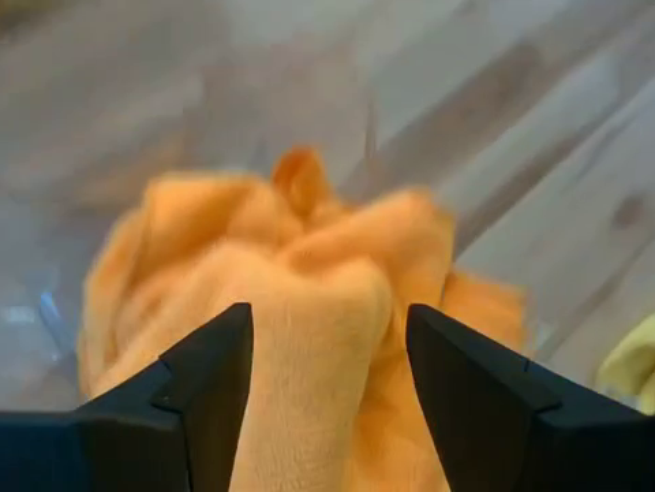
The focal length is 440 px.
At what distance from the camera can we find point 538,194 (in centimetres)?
31.8

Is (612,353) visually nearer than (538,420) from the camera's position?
No

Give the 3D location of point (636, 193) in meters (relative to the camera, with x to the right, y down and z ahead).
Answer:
(0.232, -0.039, 0.349)

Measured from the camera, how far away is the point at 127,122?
22.9 cm

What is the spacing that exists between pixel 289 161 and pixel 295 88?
0.154 ft

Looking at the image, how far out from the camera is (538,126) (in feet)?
1.053

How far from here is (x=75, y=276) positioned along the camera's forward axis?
21.7cm

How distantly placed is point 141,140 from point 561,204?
0.283 metres

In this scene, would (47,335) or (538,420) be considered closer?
(538,420)

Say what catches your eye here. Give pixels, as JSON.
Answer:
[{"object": "top orange towel", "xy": [292, 260]}]

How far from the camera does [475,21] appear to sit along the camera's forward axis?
0.307 metres

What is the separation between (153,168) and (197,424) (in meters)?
0.200

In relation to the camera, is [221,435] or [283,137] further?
[283,137]

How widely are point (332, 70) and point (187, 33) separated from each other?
0.284 ft

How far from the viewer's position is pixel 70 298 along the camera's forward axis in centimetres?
21.6

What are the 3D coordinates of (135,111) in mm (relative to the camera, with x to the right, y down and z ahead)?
(-104, -72, 231)

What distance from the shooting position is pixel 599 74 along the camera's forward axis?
13.46 inches

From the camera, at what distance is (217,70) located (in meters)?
0.247
